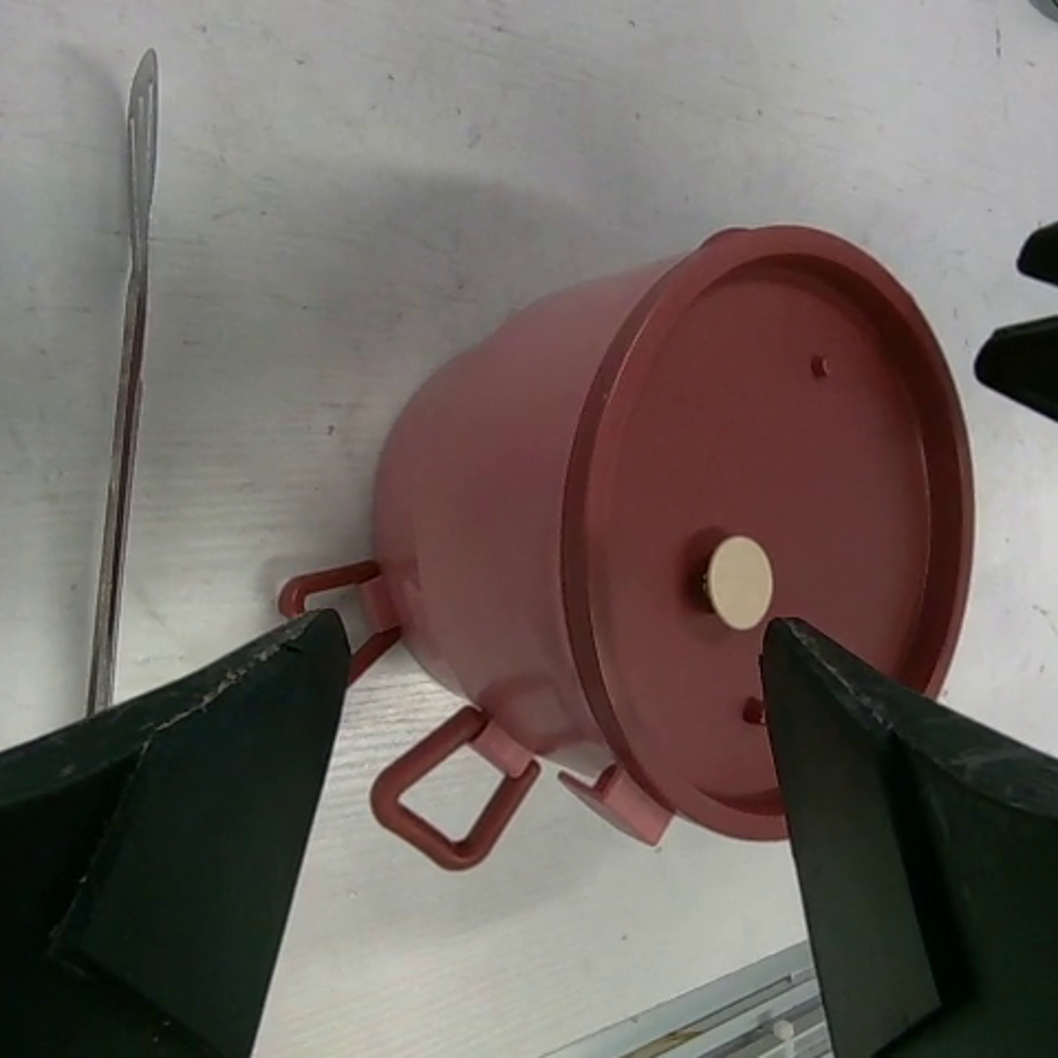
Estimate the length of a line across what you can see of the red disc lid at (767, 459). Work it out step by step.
True size ≈ 13.8 cm
Endpoints: (767, 230), (767, 838)
Apparent size = 838 − 230 = 608 px
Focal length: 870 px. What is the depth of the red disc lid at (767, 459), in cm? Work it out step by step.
Depth = focal length × true size / apparent size = 870 × 13.8 / 608 = 19.7 cm
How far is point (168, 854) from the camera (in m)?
0.09
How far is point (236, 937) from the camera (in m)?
0.11
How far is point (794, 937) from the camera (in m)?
0.42
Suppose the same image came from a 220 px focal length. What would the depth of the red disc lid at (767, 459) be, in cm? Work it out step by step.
Depth = focal length × true size / apparent size = 220 × 13.8 / 608 = 5.0 cm
